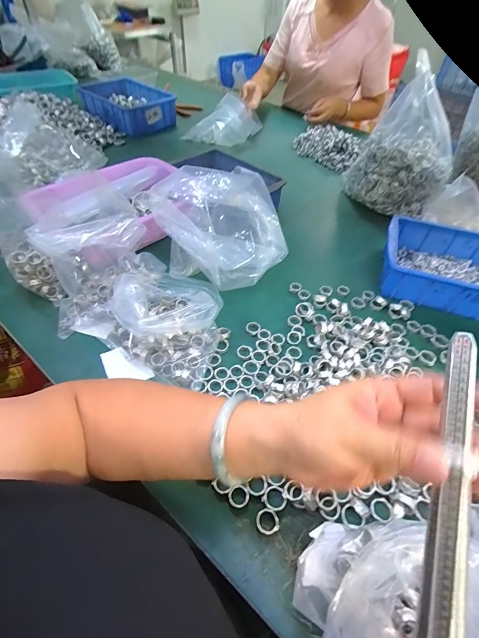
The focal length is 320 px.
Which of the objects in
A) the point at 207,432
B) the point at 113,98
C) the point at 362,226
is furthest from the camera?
the point at 113,98

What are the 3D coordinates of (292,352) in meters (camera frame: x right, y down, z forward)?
(0.078, 0.049, 0.469)

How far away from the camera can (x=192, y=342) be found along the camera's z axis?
0.46 metres

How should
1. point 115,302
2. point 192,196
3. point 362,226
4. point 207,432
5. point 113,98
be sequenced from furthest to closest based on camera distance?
point 113,98 → point 362,226 → point 192,196 → point 115,302 → point 207,432

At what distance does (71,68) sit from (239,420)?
73.70 inches

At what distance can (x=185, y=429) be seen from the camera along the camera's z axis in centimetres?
24.5

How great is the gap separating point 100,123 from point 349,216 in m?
0.84

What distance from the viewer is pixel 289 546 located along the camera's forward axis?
0.32 meters

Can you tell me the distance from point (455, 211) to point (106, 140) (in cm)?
93.6

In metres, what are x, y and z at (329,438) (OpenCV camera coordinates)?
(0.053, 0.070, 0.186)

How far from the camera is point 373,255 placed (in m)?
0.68

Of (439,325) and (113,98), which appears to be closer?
(439,325)

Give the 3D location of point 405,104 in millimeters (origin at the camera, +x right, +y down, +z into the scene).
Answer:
(350, -453, 665)

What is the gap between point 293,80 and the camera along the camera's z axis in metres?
1.14

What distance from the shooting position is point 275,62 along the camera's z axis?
115.0 centimetres

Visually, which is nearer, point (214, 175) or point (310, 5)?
point (214, 175)

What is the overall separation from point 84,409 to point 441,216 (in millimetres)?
773

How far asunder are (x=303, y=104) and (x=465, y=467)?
1.33 metres

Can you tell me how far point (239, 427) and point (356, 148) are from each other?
3.046 ft

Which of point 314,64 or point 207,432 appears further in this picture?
point 314,64

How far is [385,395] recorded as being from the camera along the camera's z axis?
0.671 ft

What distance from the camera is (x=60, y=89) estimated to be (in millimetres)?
1007

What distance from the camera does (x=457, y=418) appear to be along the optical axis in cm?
16.4
